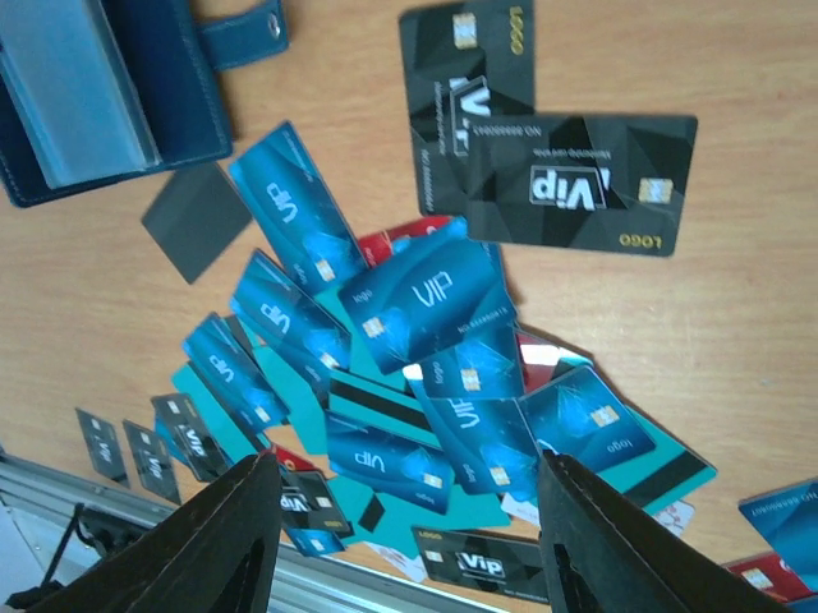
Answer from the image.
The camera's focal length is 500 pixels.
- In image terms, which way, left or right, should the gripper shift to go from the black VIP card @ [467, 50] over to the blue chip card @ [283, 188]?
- Left.
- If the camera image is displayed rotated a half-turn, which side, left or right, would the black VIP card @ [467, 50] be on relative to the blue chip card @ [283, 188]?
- Left.
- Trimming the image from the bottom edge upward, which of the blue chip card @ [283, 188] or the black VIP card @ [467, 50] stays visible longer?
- The black VIP card.
